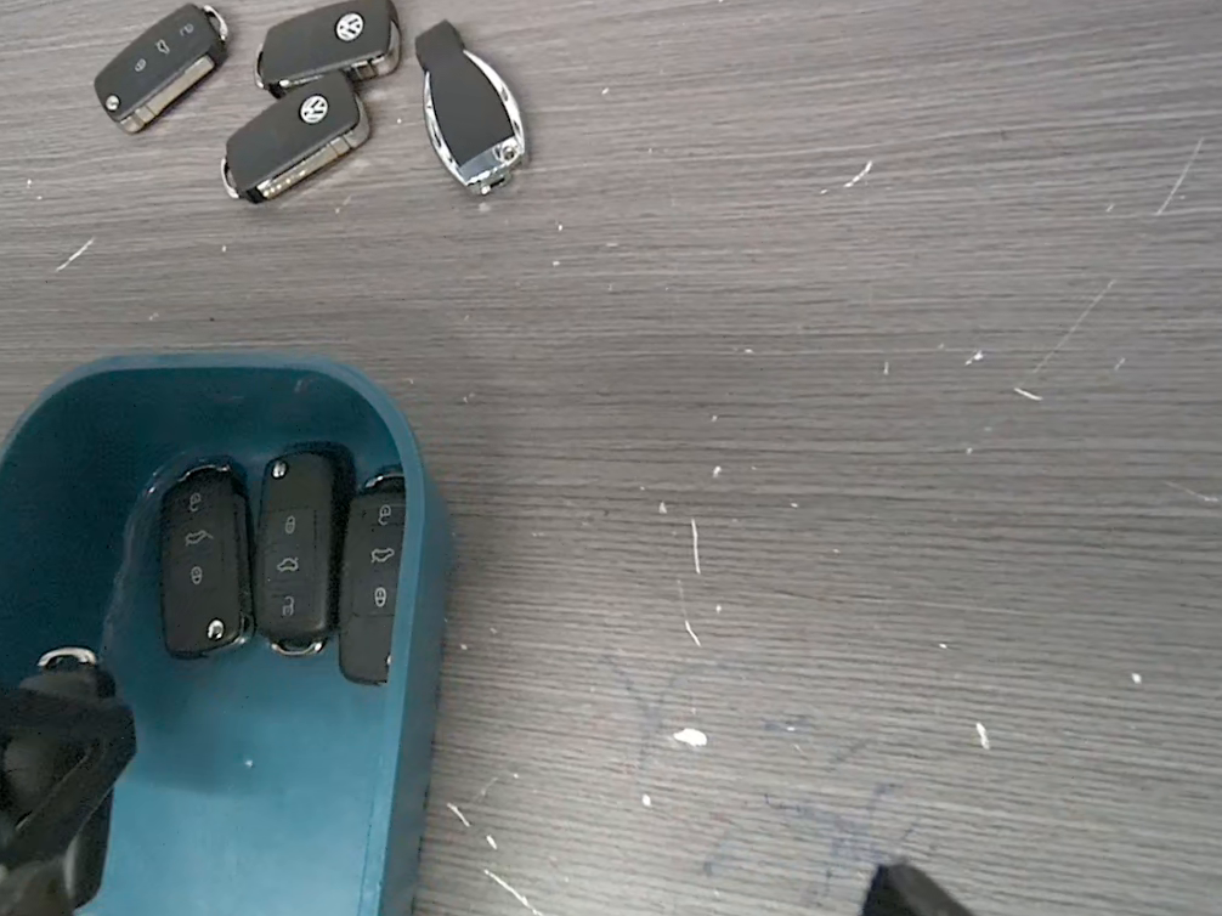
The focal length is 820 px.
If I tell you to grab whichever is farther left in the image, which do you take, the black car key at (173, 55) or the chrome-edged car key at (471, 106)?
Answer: the black car key
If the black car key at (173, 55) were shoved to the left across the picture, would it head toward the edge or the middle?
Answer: the edge
